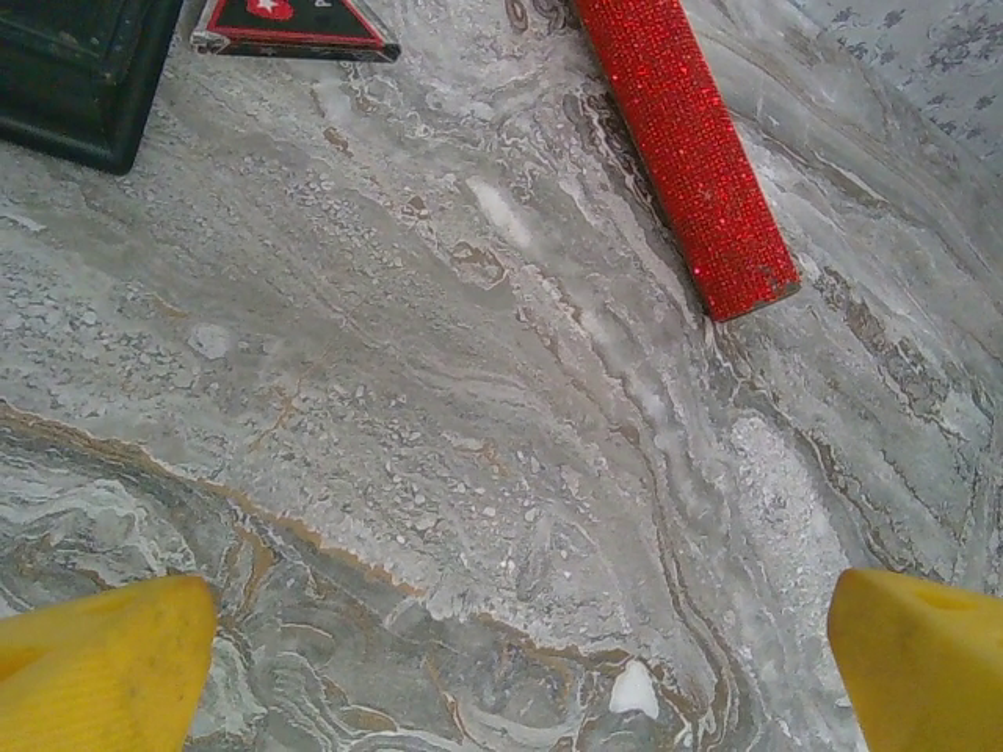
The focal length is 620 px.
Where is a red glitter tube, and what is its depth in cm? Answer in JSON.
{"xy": [743, 270], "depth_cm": 25.0}
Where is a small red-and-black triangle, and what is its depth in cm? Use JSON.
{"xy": [336, 30], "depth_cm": 21.0}
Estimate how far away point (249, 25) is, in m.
0.195
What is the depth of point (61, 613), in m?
0.077
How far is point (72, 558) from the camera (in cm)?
14.6
